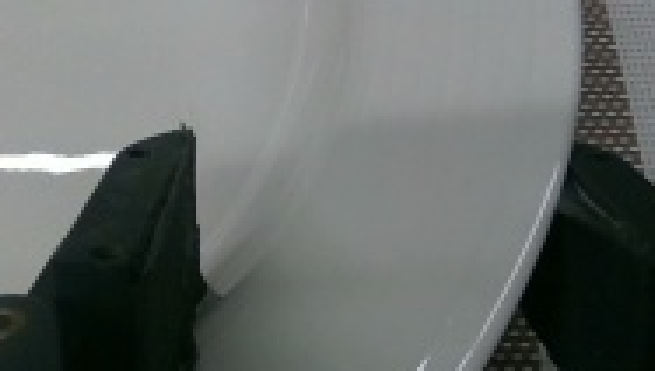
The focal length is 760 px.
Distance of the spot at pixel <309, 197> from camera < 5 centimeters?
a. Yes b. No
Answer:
b
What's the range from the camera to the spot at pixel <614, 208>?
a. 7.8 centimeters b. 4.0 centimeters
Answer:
a
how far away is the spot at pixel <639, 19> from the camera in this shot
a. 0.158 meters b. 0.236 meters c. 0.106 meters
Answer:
a
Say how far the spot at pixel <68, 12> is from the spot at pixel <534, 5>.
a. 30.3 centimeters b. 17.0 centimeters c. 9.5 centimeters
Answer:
c
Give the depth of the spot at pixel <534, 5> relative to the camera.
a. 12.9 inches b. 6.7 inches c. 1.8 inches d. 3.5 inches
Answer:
d
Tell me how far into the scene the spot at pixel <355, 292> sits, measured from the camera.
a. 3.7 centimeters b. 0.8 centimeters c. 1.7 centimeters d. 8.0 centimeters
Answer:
d
